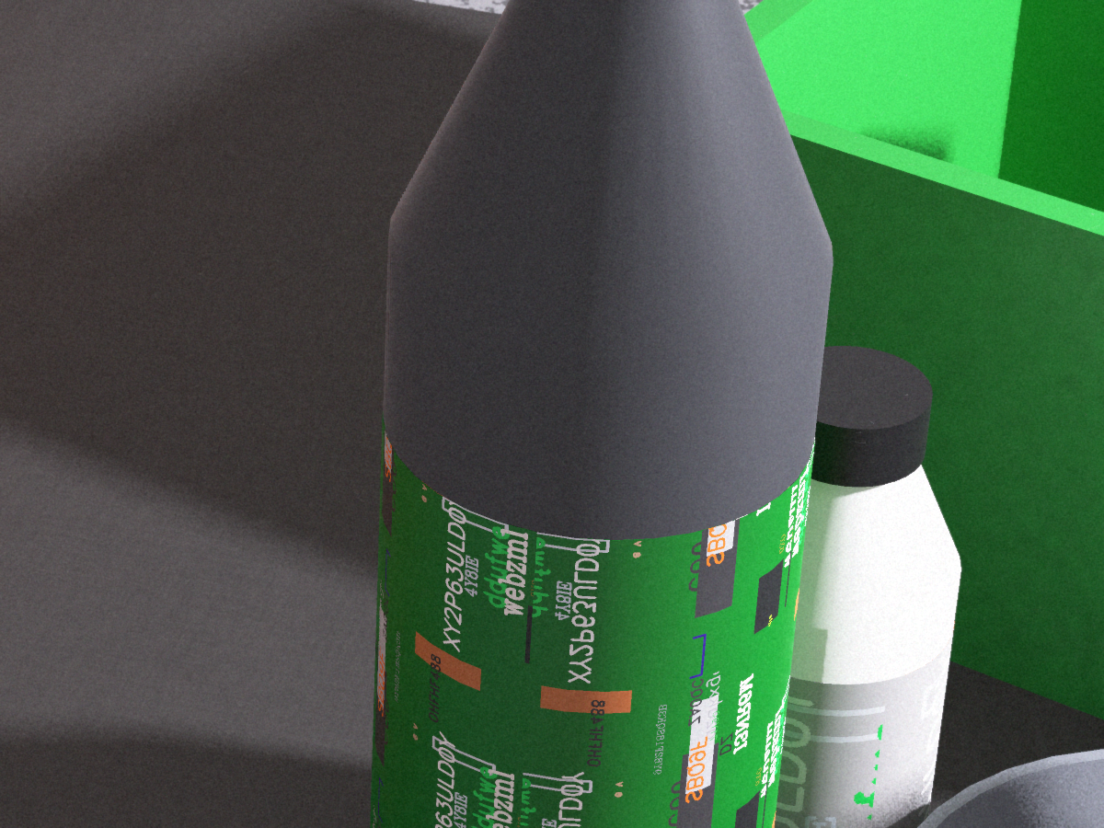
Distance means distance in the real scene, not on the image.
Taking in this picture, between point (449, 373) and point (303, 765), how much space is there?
0.212 meters

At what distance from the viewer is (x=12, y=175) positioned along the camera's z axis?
1.014 m

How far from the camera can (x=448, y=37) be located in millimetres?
1099

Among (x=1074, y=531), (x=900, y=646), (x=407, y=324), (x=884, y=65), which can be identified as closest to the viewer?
(x=407, y=324)

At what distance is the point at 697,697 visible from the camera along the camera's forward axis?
25.00 inches

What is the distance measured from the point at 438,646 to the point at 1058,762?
6.29 inches

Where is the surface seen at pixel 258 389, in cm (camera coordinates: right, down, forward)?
(-7.4, -0.6, 92.7)

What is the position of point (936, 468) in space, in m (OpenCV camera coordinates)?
(0.086, 0.012, 0.820)

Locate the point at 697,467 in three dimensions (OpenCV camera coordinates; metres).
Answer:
(0.024, 0.009, 0.607)

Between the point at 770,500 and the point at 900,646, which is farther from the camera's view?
the point at 900,646

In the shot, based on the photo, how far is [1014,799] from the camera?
2.402ft

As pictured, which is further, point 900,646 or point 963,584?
point 963,584

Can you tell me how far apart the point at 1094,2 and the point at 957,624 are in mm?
210

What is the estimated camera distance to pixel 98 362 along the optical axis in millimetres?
934

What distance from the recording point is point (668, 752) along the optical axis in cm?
63.9

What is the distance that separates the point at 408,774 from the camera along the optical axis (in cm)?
65.8

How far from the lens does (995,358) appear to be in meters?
0.798

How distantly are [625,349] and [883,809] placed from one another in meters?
0.168

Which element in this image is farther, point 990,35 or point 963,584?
point 990,35

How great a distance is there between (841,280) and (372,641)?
0.136 meters

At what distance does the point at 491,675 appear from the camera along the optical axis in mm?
631

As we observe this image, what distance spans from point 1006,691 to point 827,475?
0.161 meters

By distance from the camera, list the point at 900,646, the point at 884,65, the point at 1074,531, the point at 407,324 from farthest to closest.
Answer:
the point at 884,65
the point at 1074,531
the point at 900,646
the point at 407,324
